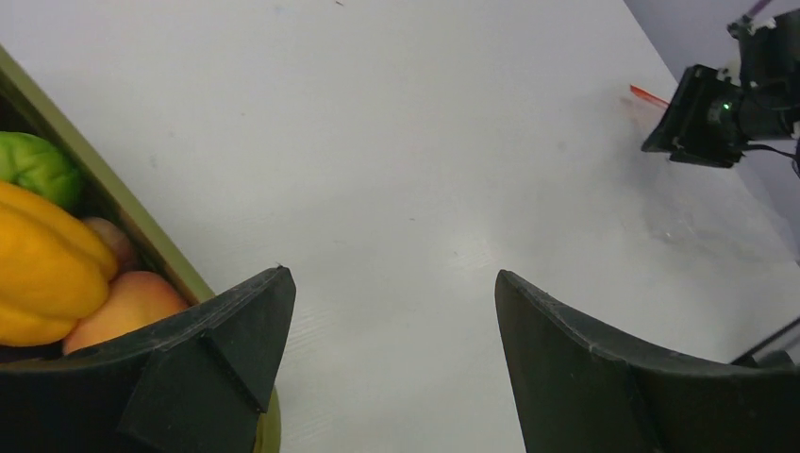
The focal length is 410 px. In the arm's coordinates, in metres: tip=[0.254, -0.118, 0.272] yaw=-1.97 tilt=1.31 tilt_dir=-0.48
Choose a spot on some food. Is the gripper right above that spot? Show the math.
Food: at (37, 167)
Spot straight below the gripper: (321, 357)
Error right in the image ~ -0.188 m
Error up in the image ~ 0.085 m
Image right, in the arm's axes = (cos(yaw), sin(yaw)) = (cos(-1.97), sin(-1.97)) = (-0.389, -0.921)
Image up, in the arm's axes = (-sin(yaw), cos(yaw)) = (0.921, -0.389)
Move = error right * image right + error up * image up = -0.188 * (-0.389, -0.921) + 0.085 * (0.921, -0.389) = (0.151, 0.140) m
New position = tip + move = (0.254, -0.118) + (0.151, 0.140) = (0.405, 0.022) m
Distance to move = sqrt(0.151**2 + 0.140**2) = 0.206 m
Lined up (within 0.02 m)? 0.206 >= 0.02, so no
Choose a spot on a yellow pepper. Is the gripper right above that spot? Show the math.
Yellow pepper: at (57, 259)
Spot straight below the gripper: (321, 357)
Error right in the image ~ -0.150 m
Error up in the image ~ 0.023 m
Image right, in the arm's axes = (cos(yaw), sin(yaw)) = (cos(-1.97), sin(-1.97)) = (-0.389, -0.921)
Image up, in the arm's axes = (-sin(yaw), cos(yaw)) = (0.921, -0.389)
Move = error right * image right + error up * image up = -0.150 * (-0.389, -0.921) + 0.023 * (0.921, -0.389) = (0.080, 0.129) m
New position = tip + move = (0.254, -0.118) + (0.080, 0.129) = (0.334, 0.011) m
Distance to move = sqrt(0.080**2 + 0.129**2) = 0.152 m
Lined up (within 0.02 m)? 0.152 >= 0.02, so no
